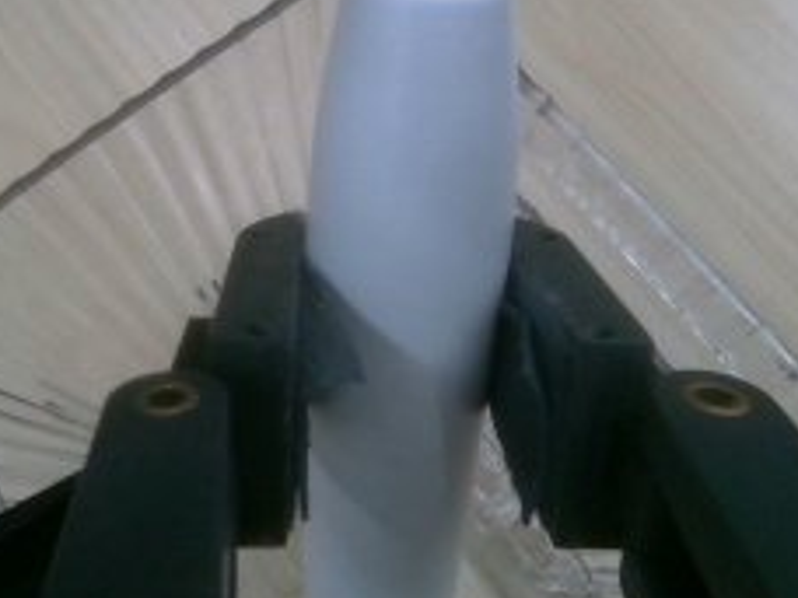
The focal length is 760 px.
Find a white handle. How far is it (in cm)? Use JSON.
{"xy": [414, 204], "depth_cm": 8.1}
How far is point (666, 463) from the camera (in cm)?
6.5
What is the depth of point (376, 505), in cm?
9.6
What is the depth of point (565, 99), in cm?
22.9
